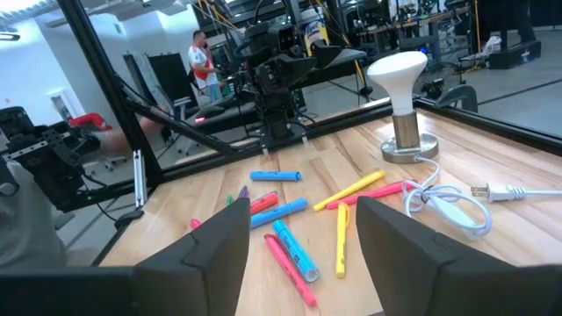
Which way should the camera pan to bring the yellow marker at pixel (x=378, y=175) to the middle of the frame: left or right? Right.
Would the lens need a longer focus distance for the yellow marker at pixel (x=378, y=175) than for the blue marker at pixel (x=309, y=271)? Yes.
If objects in the photo were listed from top to bottom, which of the blue marker at pixel (x=309, y=271) or the yellow marker at pixel (x=378, y=175) would come earlier? The yellow marker.
